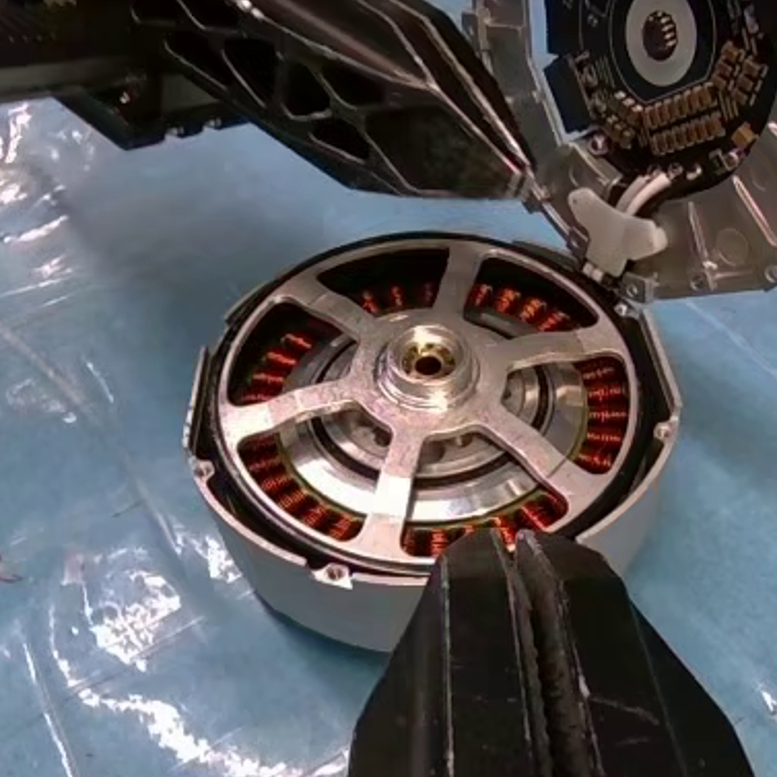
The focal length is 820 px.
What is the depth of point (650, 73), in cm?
13.5
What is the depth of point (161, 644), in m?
0.17
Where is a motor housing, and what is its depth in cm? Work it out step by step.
Pixel: (423, 448)
Endpoints: (208, 504), (660, 346)
Apparent size = sqrt((660 - 208)**2 + (504 - 346)**2) = 479 px
Actual size ~ 8.7 cm
Distance = focal length * actual size / apparent size = 820 * 8.7 / 479 = 14.9 cm
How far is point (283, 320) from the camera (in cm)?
16.6
